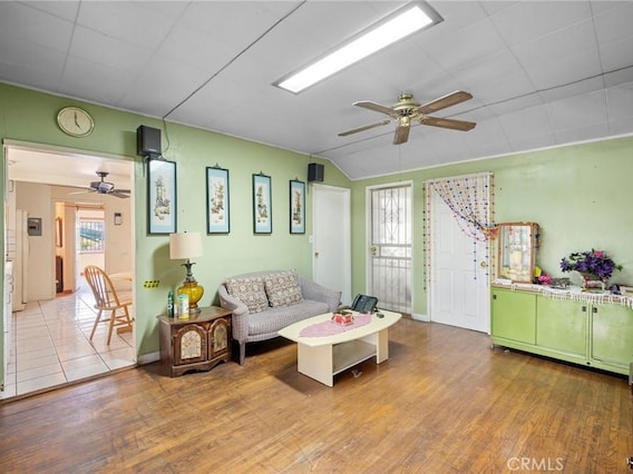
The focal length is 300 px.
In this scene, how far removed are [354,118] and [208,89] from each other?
157 centimetres

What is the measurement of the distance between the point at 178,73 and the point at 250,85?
57cm

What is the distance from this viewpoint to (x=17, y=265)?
5840 mm

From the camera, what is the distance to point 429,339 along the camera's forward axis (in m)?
3.92

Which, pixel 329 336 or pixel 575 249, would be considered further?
pixel 575 249

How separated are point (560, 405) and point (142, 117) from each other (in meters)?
4.75

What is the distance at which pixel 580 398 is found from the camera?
2473mm

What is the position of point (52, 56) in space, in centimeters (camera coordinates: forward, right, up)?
(227, -191, 132)

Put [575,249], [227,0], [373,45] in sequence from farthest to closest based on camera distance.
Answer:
[575,249]
[373,45]
[227,0]

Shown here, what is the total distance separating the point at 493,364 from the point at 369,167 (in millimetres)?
3362

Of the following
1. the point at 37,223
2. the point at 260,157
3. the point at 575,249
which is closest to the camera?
the point at 575,249

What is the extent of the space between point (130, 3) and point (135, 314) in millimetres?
2777

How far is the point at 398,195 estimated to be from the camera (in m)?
5.15

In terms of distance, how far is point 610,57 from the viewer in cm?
220

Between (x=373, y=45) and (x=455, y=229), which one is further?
(x=455, y=229)

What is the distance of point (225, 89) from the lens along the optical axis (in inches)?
111

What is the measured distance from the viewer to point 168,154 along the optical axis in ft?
11.5

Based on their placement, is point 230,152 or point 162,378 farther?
point 230,152

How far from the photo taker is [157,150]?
10.5 ft

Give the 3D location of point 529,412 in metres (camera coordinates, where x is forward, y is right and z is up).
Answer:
(2.30, 1.65, -1.35)

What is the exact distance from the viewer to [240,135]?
4.02 metres

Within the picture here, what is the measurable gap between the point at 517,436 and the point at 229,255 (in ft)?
11.0

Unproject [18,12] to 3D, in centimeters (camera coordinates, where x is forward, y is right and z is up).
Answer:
(183, -174, 132)
